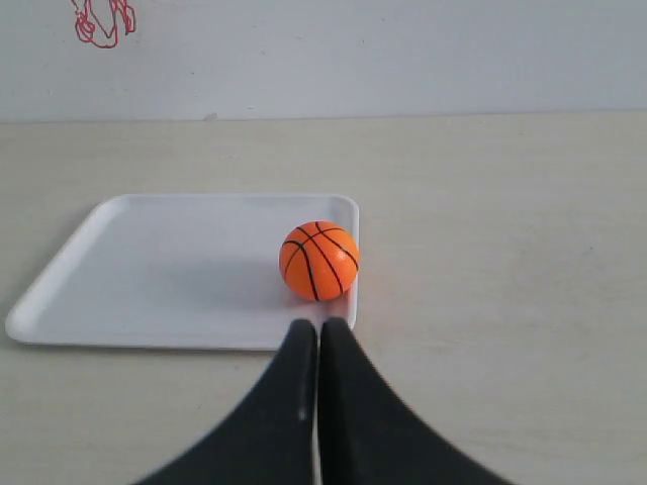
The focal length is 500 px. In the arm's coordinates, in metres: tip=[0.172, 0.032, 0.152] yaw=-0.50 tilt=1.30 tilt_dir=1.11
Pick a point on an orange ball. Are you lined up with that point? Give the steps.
Orange ball: at (318, 262)
Going straight down, the gripper lands: below the picture
Gap right in the picture: about -0.013 m
Gap up in the picture: about 0.187 m
Picture right, in the arm's axes = (cos(yaw), sin(yaw)) = (cos(-0.50), sin(-0.50)) = (0.878, -0.479)
Picture up, in the arm's axes = (-sin(yaw), cos(yaw)) = (0.479, 0.878)
Move = gap right * picture right + gap up * picture up = -0.013 * (0.878, -0.479) + 0.187 * (0.479, 0.878) = (0.078, 0.170) m
New position = tip + move = (0.172, 0.032) + (0.078, 0.170) = (0.250, 0.202) m
Distance to move = sqrt(0.078^2 + 0.170^2) = 0.187 m
Lined up (within 0.02 m)? 0.187 >= 0.02, so no
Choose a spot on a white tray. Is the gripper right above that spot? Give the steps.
White tray: at (153, 264)
Going straight down, the gripper lands: below the picture
Gap right in the picture: about -0.164 m
Gap up in the picture: about 0.254 m
Picture right, in the arm's axes = (cos(yaw), sin(yaw)) = (cos(-0.50), sin(-0.50)) = (0.878, -0.479)
Picture up, in the arm's axes = (-sin(yaw), cos(yaw)) = (0.479, 0.878)
Move = gap right * picture right + gap up * picture up = -0.164 * (0.878, -0.479) + 0.254 * (0.479, 0.878) = (-0.022, 0.302) m
New position = tip + move = (0.172, 0.032) + (-0.022, 0.302) = (0.150, 0.334) m
Distance to move = sqrt((-0.022)^2 + 0.302^2) = 0.303 m
Lined up (within 0.02 m)? 0.303 >= 0.02, so no
